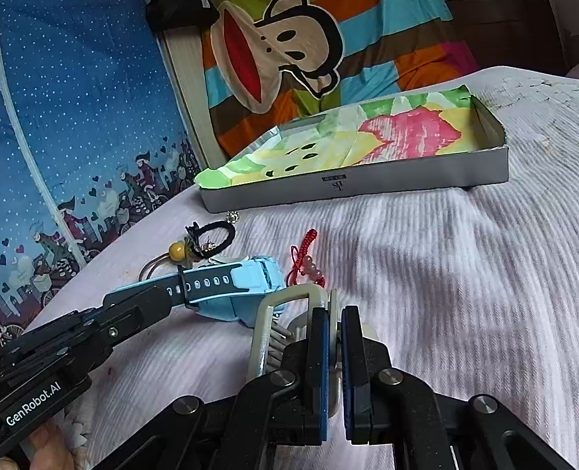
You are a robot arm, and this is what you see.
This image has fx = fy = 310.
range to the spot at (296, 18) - 1.33 metres
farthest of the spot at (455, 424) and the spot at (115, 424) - the spot at (115, 424)
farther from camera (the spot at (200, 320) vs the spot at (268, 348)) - the spot at (200, 320)
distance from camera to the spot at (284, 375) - 0.08 metres
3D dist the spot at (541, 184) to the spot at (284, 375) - 0.23 metres
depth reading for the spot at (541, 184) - 0.18 metres
